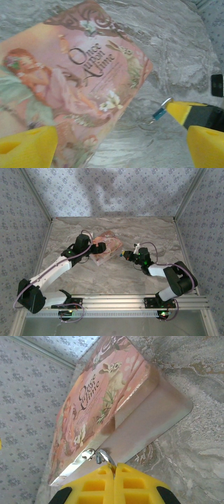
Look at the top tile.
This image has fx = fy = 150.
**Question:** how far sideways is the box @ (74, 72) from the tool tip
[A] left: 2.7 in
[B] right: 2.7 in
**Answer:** [A]

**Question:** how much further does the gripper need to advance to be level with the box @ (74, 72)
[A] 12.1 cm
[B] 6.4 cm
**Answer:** [A]

